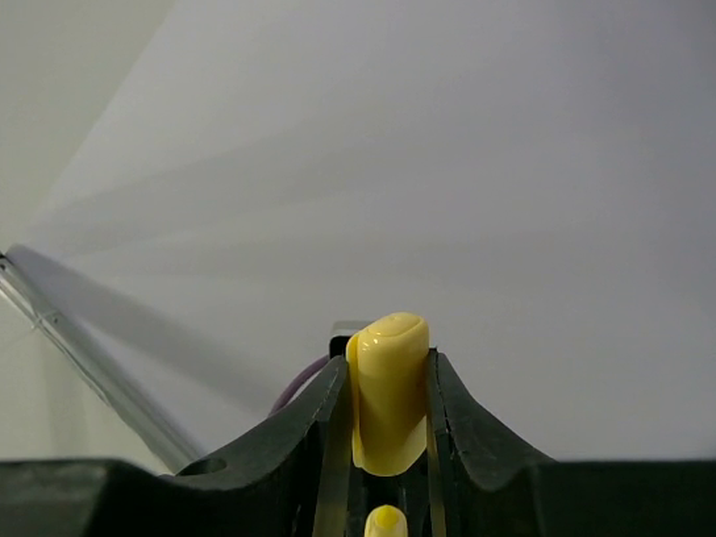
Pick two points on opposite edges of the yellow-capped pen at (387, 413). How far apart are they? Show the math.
True size ~ 4.4 cm
Edge pixels: (387, 316), (387, 475)
Size in pixels = 475 - 316 = 159 px
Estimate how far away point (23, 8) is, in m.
0.708
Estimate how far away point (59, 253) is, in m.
0.775
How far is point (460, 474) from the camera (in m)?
0.069
